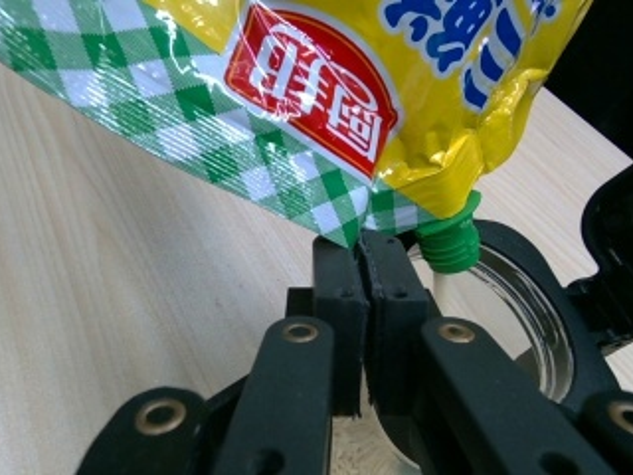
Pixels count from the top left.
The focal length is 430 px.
**Question:** the depth at the spot at pixel (624,382)?
[1] 0.156m [2] 0.245m
**Answer:** 2

**Question:** the depth at the spot at pixel (349,295)?
[1] 0.078m [2] 0.047m [3] 0.130m
**Answer:** 1

**Question:** the depth at the spot at pixel (398,187)?
[1] 0.050m [2] 0.097m
**Answer:** 2

**Question:** the depth at the spot at pixel (353,220)?
[1] 0.095m [2] 0.054m [3] 0.166m [4] 0.290m
**Answer:** 1

**Question:** the depth at the spot at pixel (481,258)?
[1] 0.132m [2] 0.986m [3] 0.505m [4] 0.259m
**Answer:** 1

**Question:** the depth at the spot at pixel (22,293)?
[1] 0.164m [2] 0.077m [3] 0.112m
**Answer:** 1

**Question:** From this vantage point, how far off is the spot at pixel (62,351)?
[1] 0.089m [2] 0.273m [3] 0.156m
**Answer:** 3

**Question:** How far are the spot at pixel (349,295) and the spot at pixel (481,258) from each other?
[1] 0.071m [2] 0.102m [3] 0.049m
**Answer:** 1

